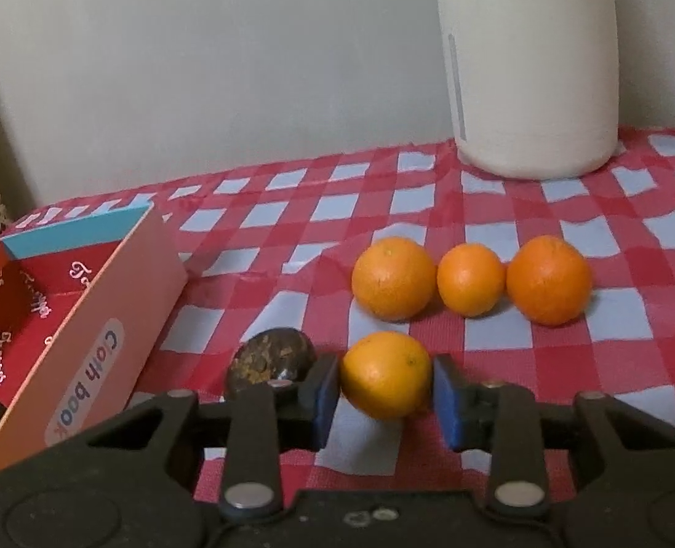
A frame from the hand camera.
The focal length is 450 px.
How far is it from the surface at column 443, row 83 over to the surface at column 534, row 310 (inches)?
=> 11.1 inches
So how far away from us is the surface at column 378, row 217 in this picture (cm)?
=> 29.6 centimeters
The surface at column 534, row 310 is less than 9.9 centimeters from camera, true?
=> no
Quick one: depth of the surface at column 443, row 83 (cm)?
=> 38.7 centimeters
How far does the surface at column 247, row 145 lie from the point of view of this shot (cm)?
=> 47.1 centimeters
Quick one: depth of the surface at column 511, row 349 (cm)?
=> 18.1 centimeters
